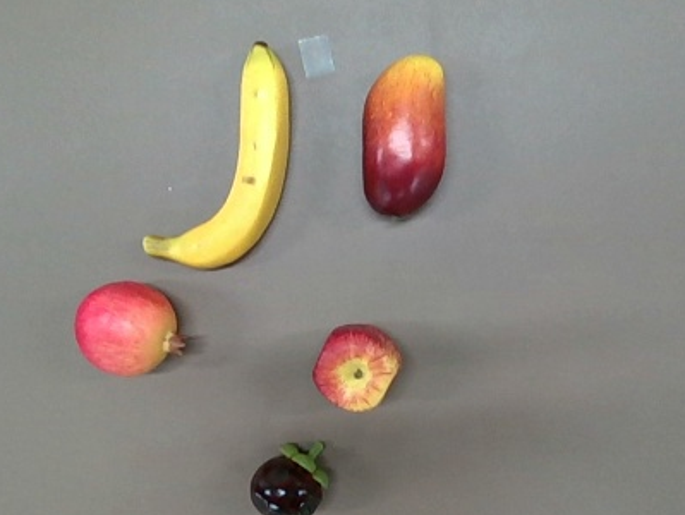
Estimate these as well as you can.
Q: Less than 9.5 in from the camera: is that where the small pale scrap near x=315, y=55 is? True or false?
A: false
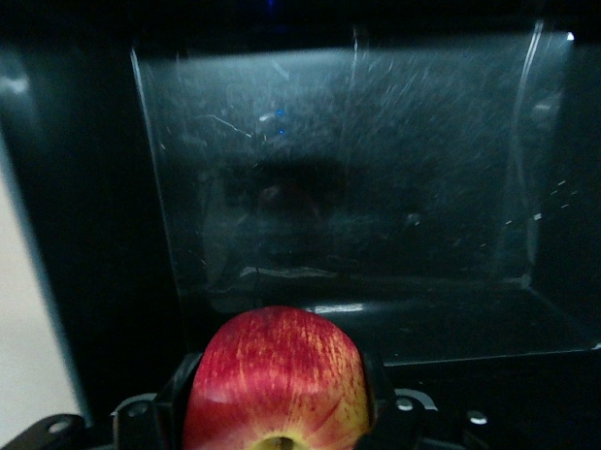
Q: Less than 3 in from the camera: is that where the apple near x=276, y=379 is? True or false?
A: false
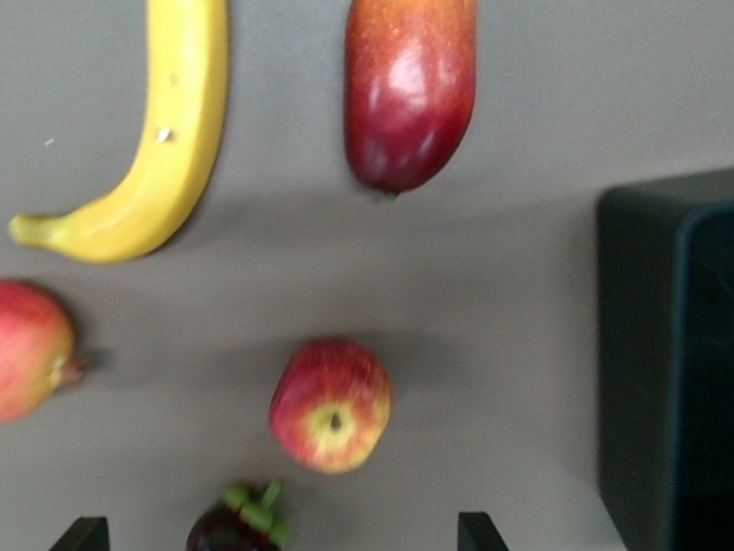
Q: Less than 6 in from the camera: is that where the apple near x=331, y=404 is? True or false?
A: false
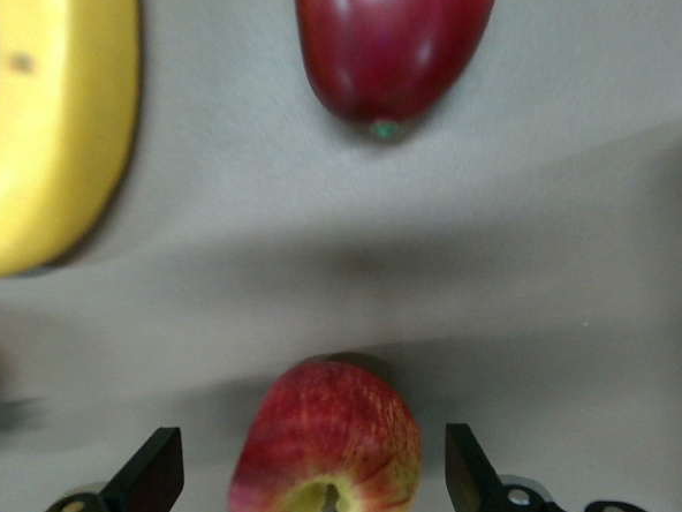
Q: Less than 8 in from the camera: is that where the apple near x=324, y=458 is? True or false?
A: true
